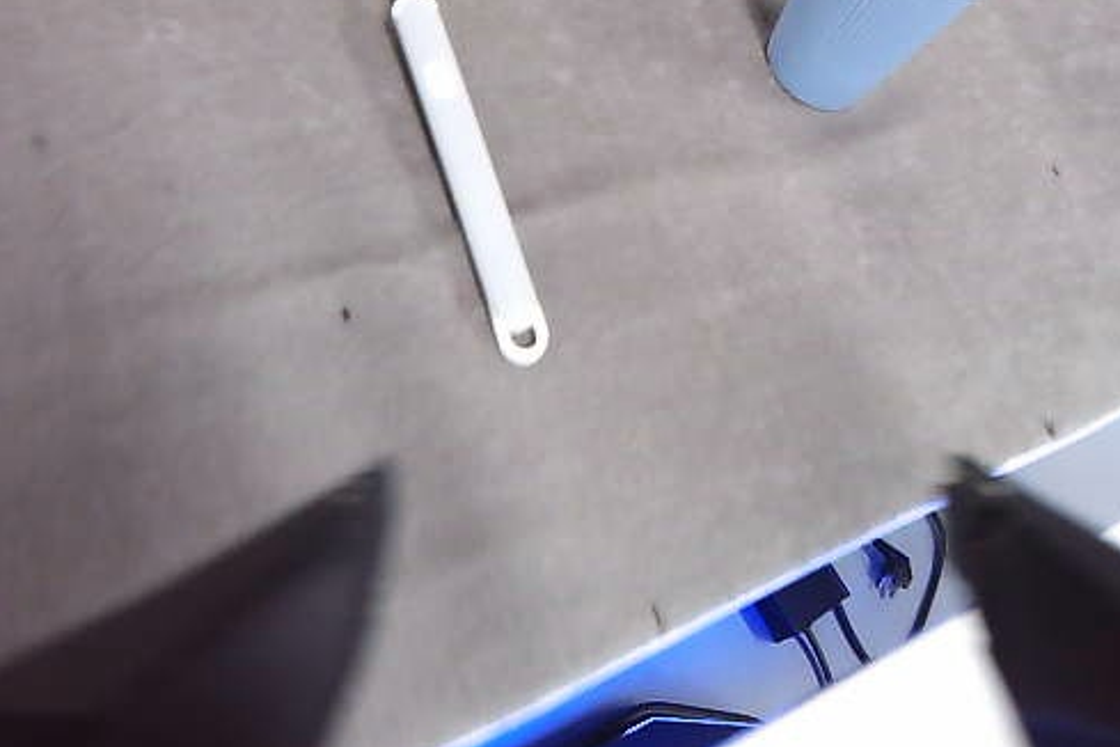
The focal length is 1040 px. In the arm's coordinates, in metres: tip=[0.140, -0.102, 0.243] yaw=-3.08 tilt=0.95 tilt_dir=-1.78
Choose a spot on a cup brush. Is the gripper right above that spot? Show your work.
Cup brush: pixel (415, 30)
Where the gripper would land: (406, 742)
Error right in the image ~ -0.035 m
Error up in the image ~ 0.268 m
Image right, in the arm's axes = (cos(yaw), sin(yaw)) = (cos(-3.08), sin(-3.08)) = (-0.998, -0.062)
Image up, in the arm's axes = (-sin(yaw), cos(yaw)) = (0.062, -0.998)
Move = error right * image right + error up * image up = -0.035 * (-0.998, -0.062) + 0.268 * (0.062, -0.998) = (0.052, -0.265) m
Target = tip + move = (0.140, -0.102) + (0.052, -0.265) = (0.192, -0.367) m
Length of the move = sqrt(0.052**2 + (-0.265)**2) = 0.270 m
Lined up (within 0.02 m)? 0.270 >= 0.02, so no
